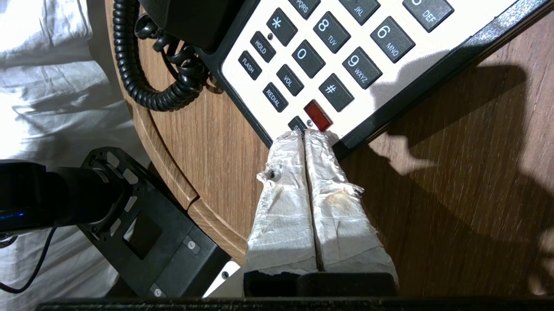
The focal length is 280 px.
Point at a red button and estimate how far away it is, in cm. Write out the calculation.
Pixel: (318, 115)
Endpoints: (308, 103), (327, 128)
Apparent size = sqrt((327 - 308)**2 + (128 - 103)**2) = 31 px
Actual size ~ 1.5 cm
Distance = focal length * actual size / apparent size = 280 * 1.5 / 31 = 13.5 cm
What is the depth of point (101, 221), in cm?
43.4
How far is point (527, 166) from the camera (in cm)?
12.9
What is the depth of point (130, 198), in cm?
44.6
